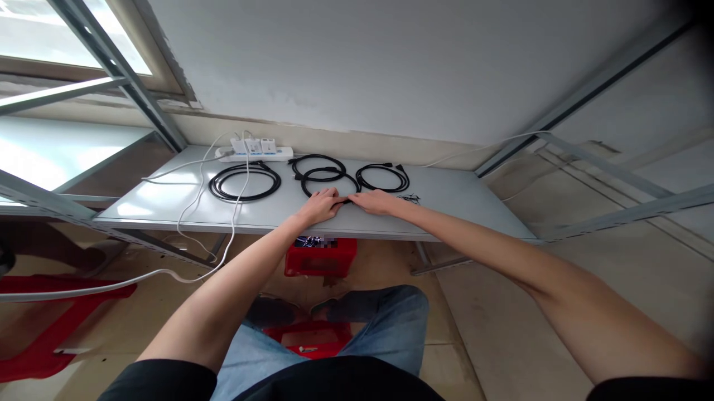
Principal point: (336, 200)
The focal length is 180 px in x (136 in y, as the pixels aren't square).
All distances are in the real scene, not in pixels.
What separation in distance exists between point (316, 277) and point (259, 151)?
0.91 m

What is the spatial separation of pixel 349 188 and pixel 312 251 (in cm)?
38.3

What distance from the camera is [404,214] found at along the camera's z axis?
1.199 feet

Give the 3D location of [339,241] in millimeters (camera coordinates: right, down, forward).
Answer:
(12, 209, 673)

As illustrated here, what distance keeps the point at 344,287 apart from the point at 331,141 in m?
1.02

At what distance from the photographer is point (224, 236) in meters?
0.97

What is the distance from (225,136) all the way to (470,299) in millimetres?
1314

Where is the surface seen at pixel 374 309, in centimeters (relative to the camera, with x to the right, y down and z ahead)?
(13.5, 52.6, 63.9)

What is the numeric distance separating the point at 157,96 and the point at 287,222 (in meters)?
0.57

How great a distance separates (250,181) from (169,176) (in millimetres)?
232

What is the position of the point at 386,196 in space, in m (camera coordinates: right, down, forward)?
(0.117, -0.011, 0.415)

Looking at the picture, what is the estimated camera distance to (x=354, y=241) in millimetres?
682

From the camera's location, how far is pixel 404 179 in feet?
1.99

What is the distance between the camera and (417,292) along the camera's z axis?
2.011ft

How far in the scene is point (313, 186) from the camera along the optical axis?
20.65 inches

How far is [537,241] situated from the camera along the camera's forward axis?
496 mm

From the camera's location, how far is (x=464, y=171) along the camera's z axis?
2.384ft

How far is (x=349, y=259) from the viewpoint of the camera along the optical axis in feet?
2.51
